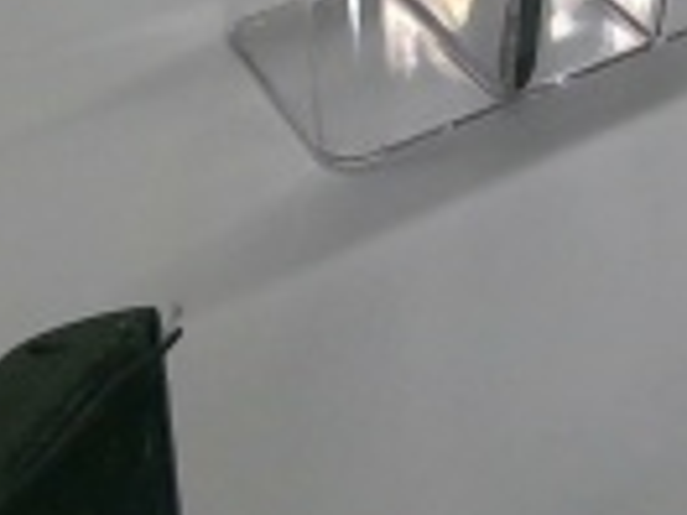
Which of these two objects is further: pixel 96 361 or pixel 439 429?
pixel 439 429

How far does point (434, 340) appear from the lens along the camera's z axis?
208 mm

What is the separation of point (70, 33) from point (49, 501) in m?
0.21

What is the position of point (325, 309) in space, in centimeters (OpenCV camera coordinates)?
(-0.3, 1.0, 21.5)

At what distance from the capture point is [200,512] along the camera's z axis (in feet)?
0.62

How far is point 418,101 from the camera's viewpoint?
0.23 m

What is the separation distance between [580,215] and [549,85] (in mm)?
39

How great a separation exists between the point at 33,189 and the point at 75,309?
0.04 m

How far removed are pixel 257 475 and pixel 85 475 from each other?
110 millimetres

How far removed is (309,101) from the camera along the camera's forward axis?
0.762 ft

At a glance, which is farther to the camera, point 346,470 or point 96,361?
point 346,470

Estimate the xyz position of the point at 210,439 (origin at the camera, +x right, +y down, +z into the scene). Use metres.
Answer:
(-0.022, 0.031, 0.198)

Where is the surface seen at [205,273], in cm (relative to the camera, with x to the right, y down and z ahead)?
(-2.5, 0.3, 22.4)

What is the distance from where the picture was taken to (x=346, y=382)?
0.667ft

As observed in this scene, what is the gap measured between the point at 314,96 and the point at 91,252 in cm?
5.3

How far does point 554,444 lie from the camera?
0.628 feet

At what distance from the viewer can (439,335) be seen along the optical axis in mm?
209

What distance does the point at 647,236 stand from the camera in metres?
0.22

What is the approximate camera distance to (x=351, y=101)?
0.23m

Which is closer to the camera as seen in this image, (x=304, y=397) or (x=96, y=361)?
(x=96, y=361)

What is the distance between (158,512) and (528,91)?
172 millimetres
